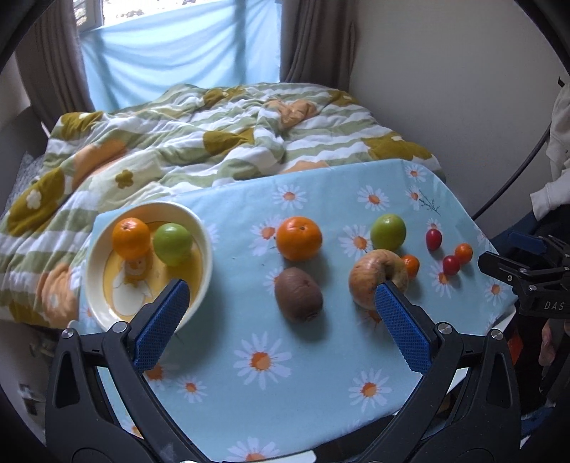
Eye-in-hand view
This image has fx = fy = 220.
Is it accurate to tell a viewer of this photo that the green apple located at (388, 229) sits on the right side of the brown kiwi?
a. no b. yes
b. yes
Suppose the frame were flipped horizontally; would the brown kiwi then be leftward of the green apple?
a. no b. yes
a. no
